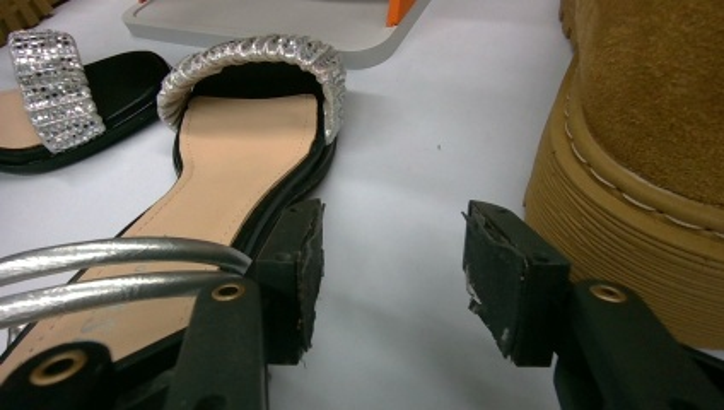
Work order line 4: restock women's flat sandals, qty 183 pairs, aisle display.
Between the surface at x=516, y=77 and the boot at x=641, y=128, how far is it? Answer in centimeters. Digits only.
12.3
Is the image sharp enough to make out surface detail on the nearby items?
Yes, it's a bit soft and grainy, but stitching and sole ridges are still readable.
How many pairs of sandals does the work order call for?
It calls for 183 pairs.
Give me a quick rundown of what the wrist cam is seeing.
The open gripper is over a white surface with nothing between its two dark jaws. Sandals with sparkly or metallic silver straps are on the left, and part of a brown shoe or boot with a thick ridged sole is on the right. At the top there's part of a pale, rounded-corner tray-like object with a bit of orange next to it.
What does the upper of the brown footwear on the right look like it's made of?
It looks like suede, or something with a similar fuzzy nap.
Out of the surface at x=105, y=335 and the surface at x=477, y=53, which is closer in?
surface at x=105, y=335
